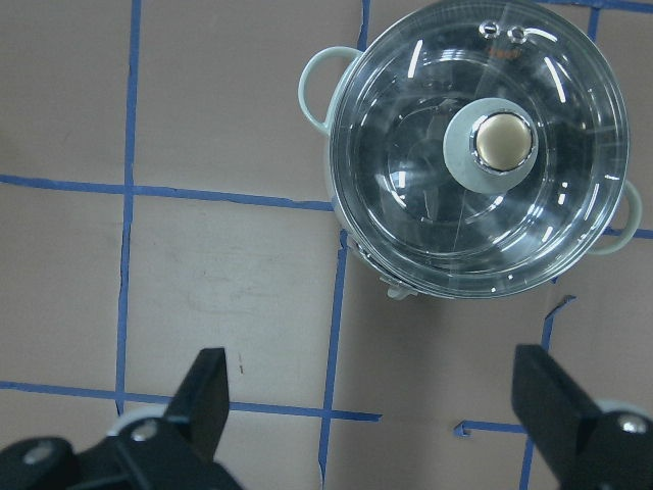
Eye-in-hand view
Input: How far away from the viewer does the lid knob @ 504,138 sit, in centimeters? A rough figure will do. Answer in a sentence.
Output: From the viewpoint of this photo, the lid knob @ 504,138 is 32 cm away.
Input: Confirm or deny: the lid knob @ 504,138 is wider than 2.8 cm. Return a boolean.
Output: True
